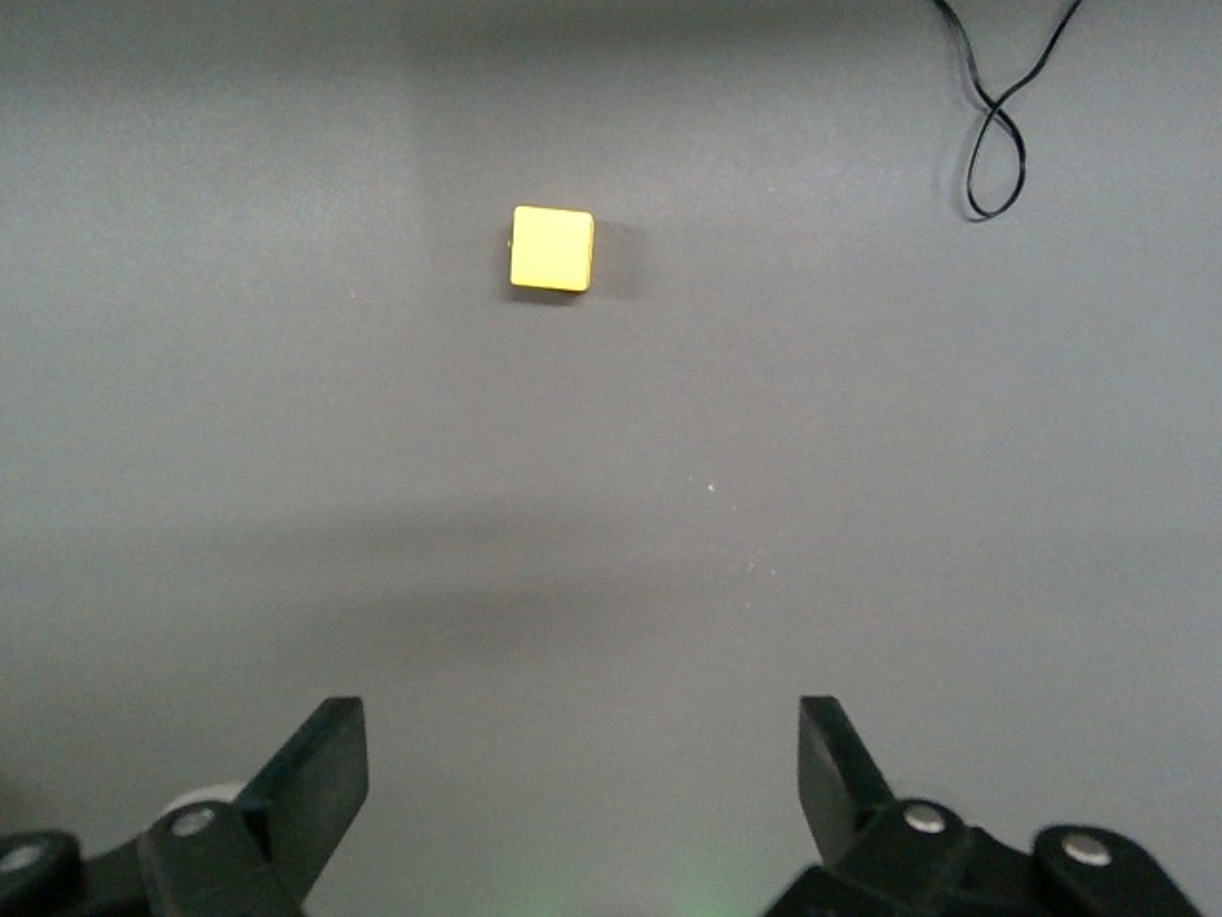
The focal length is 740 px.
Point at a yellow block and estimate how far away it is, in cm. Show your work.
Pixel: (554, 239)
Endpoints: (513, 245), (593, 253)
Size in the image = sqrt((593 - 513)**2 + (253 - 245)**2) = 80 px
Actual size ~ 5.3 cm
Depth = focal length * actual size / size in the image = 740 * 5.3 / 80 = 49.0 cm
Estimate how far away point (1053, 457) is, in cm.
56.1
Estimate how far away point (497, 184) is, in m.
0.520
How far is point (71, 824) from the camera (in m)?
0.645
